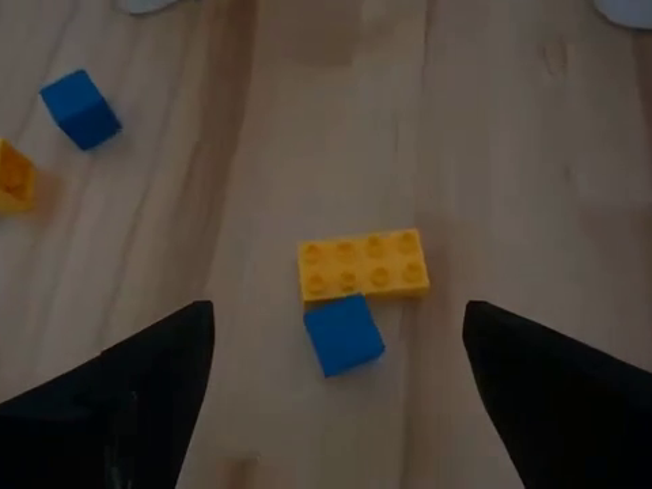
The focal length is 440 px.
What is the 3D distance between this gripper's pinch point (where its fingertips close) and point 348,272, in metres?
0.11

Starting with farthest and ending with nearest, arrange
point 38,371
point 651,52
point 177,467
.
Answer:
point 651,52 > point 38,371 > point 177,467

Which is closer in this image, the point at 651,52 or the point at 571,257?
the point at 571,257

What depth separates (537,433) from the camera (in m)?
0.08

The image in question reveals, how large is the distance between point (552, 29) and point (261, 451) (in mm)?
319

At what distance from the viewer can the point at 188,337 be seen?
0.09 meters

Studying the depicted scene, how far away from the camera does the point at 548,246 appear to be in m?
0.25

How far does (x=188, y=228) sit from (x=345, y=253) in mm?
96

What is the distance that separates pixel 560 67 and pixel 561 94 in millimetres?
21

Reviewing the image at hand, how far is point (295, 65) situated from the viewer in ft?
0.96

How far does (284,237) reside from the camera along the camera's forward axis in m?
0.25

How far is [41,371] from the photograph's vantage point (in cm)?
22.5

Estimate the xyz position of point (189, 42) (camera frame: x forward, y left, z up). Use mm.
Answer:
(304, 96, 141)

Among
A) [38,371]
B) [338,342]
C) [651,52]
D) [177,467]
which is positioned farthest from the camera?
[651,52]

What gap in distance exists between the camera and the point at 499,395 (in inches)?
3.69

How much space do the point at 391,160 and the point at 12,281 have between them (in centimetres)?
23.2

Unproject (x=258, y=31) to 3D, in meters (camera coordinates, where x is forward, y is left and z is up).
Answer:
(0.305, 0.047, 0.148)

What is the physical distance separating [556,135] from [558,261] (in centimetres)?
8.2

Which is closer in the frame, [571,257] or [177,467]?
[177,467]

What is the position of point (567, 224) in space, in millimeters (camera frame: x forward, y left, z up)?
(251, -135, 11)

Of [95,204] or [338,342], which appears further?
[95,204]

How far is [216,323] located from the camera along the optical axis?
0.765 ft

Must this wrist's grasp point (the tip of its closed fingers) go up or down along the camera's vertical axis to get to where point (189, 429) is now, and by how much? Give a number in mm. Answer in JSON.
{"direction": "down", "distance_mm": 18}

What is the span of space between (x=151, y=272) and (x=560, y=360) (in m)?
0.22

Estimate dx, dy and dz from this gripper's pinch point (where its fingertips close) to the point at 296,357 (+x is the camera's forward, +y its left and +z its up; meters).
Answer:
(0.117, 0.020, -0.039)

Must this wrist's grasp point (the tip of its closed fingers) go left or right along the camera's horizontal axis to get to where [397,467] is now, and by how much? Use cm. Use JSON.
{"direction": "right", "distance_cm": 2.9}

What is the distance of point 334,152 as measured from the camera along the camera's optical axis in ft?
0.89
